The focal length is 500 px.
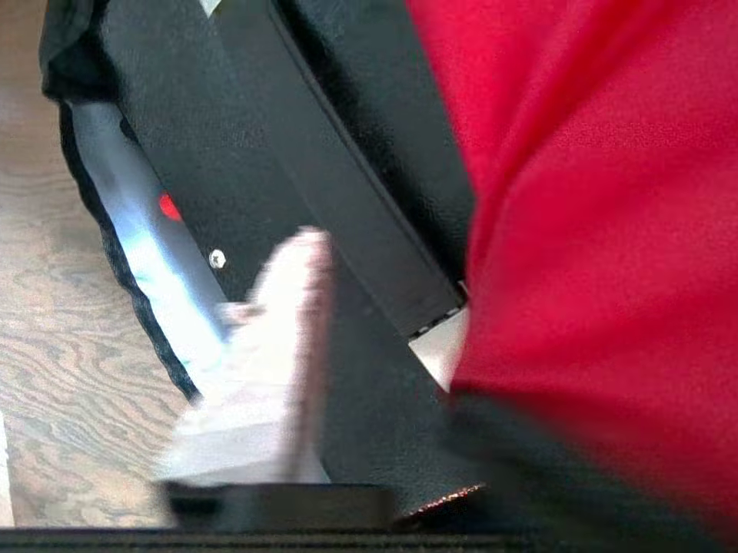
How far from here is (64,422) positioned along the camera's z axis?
1.727ft

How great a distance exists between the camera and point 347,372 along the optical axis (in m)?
0.141

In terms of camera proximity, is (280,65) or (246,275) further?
(246,275)

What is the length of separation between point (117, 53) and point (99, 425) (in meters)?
0.403

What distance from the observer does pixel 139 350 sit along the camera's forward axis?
460mm

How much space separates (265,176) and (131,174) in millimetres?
127

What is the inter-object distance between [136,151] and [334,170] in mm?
156

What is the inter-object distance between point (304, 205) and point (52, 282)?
1.580 ft

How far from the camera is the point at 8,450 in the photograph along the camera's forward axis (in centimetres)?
58.2

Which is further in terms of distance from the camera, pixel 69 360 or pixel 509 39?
pixel 69 360

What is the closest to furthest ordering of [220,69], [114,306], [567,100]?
[567,100] < [220,69] < [114,306]

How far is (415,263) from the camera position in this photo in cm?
11.8

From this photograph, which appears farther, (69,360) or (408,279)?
(69,360)

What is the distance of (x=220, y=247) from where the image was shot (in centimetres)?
21.5

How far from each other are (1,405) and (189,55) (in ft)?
1.850

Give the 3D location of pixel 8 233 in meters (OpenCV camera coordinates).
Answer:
(-0.386, -0.046, 0.530)

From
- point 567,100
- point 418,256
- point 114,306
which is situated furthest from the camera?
point 114,306

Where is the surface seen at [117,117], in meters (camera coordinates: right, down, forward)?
(-0.119, -0.075, 0.236)

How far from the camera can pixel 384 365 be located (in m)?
0.131

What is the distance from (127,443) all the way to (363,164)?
0.471 metres

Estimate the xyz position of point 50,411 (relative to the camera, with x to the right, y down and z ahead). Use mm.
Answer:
(-345, 146, 535)

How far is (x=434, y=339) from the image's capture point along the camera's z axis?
0.387 ft

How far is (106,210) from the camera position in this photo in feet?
0.740
